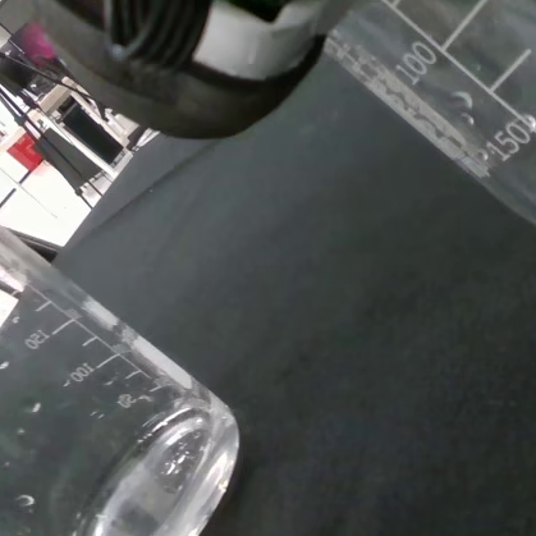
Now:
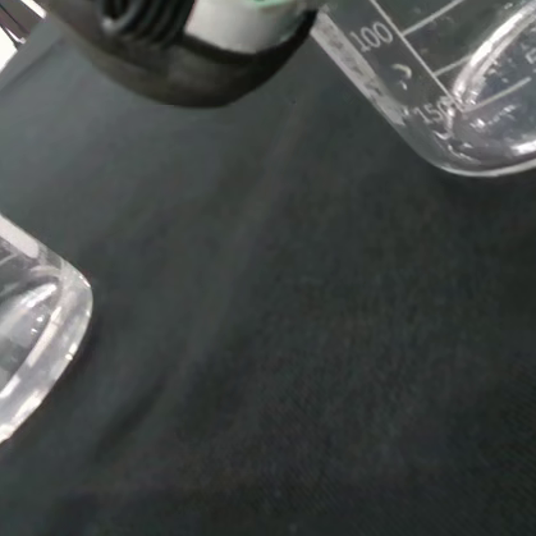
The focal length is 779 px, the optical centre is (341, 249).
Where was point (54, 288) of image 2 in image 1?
[202, 422]
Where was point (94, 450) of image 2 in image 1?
out of view
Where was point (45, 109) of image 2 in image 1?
[144, 247]
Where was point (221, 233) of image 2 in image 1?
[377, 358]
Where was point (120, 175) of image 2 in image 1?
[244, 306]
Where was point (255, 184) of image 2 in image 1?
[405, 309]
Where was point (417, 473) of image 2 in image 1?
out of view
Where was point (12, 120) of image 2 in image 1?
[108, 260]
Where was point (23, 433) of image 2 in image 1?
out of view
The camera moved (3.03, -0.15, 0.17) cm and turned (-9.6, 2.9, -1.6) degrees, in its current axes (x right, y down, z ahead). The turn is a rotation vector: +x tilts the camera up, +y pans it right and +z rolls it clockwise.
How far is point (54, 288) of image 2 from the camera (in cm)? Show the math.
In image 1: (202, 422)
Lens distortion: small
Without the rotation = (202, 422) rotated by (9.6, -2.9, 1.6) degrees = (161, 285)
Parallax in x = 161 - 54 = 107 px
Pixels from centre = 161 - 341 = -180 px
Depth = (focal length * move right - pixels from centre * move ahead) / parallax = (779 * 3.03 - (-180) * 0.17) / 107 = (2360.37 - (-30.6)) / 107 = 2390.97 / 107 = 22.3 cm
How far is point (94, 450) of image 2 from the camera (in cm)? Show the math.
In image 1: out of view, so can't triangulate
Depth by eye ~ 17.9 cm
